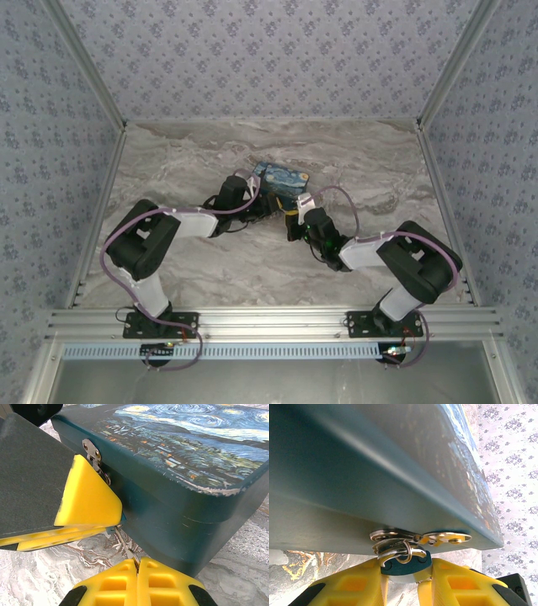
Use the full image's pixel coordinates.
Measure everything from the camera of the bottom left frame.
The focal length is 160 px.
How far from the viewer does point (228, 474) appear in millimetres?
61

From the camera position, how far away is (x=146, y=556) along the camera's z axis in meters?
0.156

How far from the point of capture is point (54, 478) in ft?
0.229

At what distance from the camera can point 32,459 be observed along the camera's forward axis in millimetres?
69

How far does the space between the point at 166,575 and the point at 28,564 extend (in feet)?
0.582

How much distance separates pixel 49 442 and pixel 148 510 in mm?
61

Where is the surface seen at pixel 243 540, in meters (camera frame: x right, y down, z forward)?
(0.097, 0.032, 0.145)

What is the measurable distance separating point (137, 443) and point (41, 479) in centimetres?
5.0

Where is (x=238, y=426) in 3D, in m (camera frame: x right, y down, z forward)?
(0.062, -0.047, 0.098)

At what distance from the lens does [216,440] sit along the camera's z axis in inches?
3.34

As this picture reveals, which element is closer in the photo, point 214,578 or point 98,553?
point 214,578

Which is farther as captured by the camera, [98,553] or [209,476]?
[98,553]

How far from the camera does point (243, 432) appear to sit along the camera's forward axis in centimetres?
9.1

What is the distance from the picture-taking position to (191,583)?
0.064 metres

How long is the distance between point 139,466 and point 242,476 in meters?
0.042

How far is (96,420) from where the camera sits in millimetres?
118

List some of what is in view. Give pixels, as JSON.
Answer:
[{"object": "key", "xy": [126, 548]}]

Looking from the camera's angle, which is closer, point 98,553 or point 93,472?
point 93,472
